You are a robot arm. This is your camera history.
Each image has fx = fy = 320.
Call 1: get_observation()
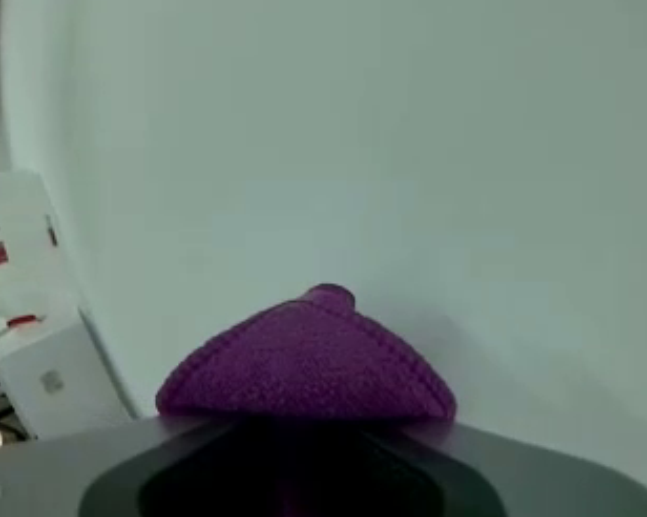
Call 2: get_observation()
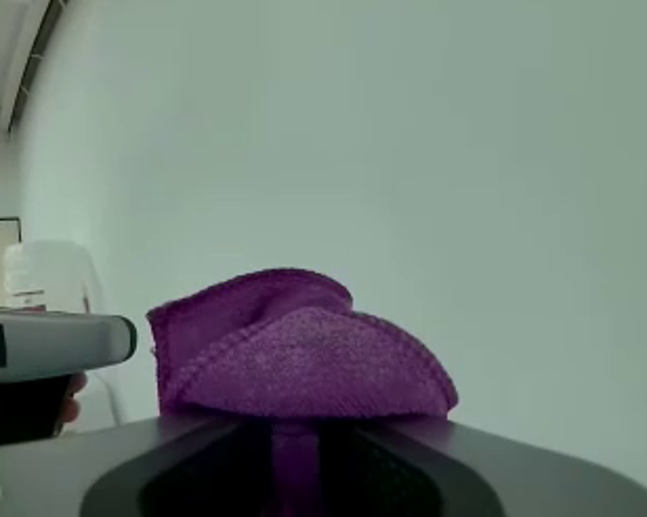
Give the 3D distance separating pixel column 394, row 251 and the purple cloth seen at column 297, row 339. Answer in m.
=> 0.264 meters.
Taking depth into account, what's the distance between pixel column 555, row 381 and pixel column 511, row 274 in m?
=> 0.115 meters.
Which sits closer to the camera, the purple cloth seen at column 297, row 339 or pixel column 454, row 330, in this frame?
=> The purple cloth seen at column 297, row 339.
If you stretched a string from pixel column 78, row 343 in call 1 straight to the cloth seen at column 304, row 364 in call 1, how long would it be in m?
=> 1.047 meters.
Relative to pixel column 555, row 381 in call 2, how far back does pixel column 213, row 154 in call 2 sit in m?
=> 0.229 meters.
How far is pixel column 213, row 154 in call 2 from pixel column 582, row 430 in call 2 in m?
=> 0.607 meters.
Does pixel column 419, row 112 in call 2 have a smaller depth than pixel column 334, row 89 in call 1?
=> Nope.
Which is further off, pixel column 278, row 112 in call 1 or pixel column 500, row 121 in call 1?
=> Pixel column 278, row 112 in call 1.
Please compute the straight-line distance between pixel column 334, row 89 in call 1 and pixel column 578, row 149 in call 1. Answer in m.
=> 0.098 meters.
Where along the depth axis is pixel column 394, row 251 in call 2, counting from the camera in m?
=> 0.340 meters.
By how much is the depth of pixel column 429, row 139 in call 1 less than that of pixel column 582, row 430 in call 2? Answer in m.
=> 0.132 meters.
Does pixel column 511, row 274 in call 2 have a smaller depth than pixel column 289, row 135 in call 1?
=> Nope.
